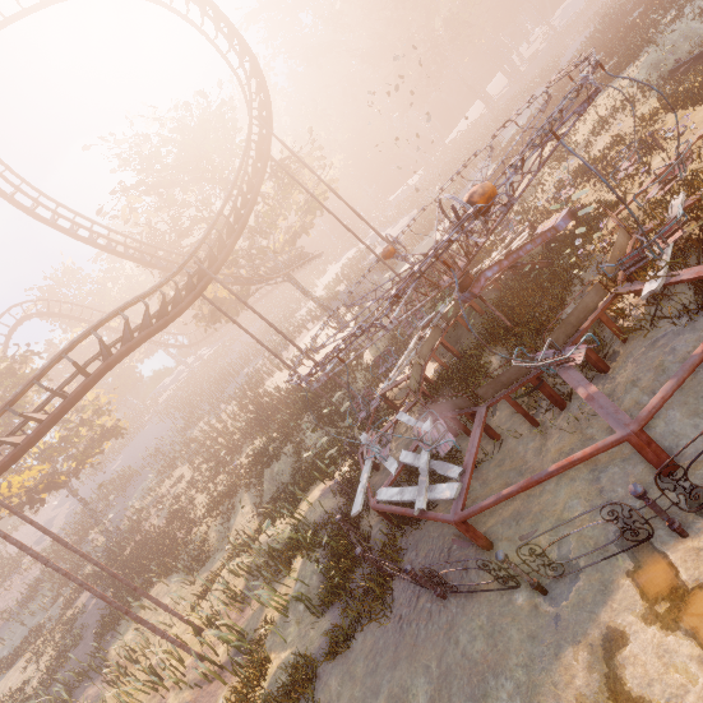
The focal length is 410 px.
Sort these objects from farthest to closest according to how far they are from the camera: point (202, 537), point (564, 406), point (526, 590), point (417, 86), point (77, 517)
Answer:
point (417, 86)
point (77, 517)
point (202, 537)
point (564, 406)
point (526, 590)

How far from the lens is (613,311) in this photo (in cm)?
789

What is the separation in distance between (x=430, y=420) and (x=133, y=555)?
26695 millimetres

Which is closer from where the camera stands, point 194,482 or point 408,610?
point 408,610

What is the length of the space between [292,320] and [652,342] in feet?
154

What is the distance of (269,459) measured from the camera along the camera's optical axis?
72.8 feet

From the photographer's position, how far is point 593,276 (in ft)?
32.6

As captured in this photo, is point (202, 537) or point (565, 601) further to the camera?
point (202, 537)

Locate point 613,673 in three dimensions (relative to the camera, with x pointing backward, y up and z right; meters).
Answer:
(-4.45, -3.55, 2.91)

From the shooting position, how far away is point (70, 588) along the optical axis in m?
32.0

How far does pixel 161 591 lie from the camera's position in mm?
21573

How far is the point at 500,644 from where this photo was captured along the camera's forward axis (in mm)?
5747

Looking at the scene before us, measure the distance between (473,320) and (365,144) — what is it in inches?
2426

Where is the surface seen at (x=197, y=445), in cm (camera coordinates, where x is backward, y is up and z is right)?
(-3693, -826, -1348)

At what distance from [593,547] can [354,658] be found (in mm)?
5199

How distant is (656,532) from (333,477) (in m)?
12.0

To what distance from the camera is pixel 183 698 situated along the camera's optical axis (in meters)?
12.2

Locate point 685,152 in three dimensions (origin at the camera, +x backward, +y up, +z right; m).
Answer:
(-7.08, 3.65, 6.13)

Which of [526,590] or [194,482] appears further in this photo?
[194,482]

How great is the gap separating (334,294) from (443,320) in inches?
1182

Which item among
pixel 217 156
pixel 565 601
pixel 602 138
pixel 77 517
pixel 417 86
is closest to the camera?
pixel 565 601

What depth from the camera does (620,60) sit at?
19559mm

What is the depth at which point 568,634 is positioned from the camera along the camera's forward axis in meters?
5.10
